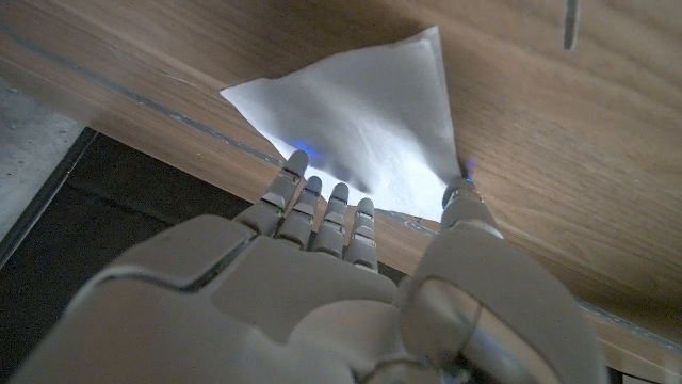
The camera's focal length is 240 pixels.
Looking through the camera, pixel 475,110 is about 4.1 inches away.
Ranking pixel 112,156 and pixel 563,164 by depth, the farther comes out as pixel 112,156.
Along the camera's viewing axis, pixel 541,121 is 3.8 inches out.
In camera coordinates, pixel 223,114 has a depth of 7.9 inches.
The distance from the camera to pixel 422,190 is 6.9 inches.
The camera is separated from pixel 248,127 by 8.0 inches.
The Euclidean distance from pixel 475,110 to pixel 541,121 measures 1.0 inches.
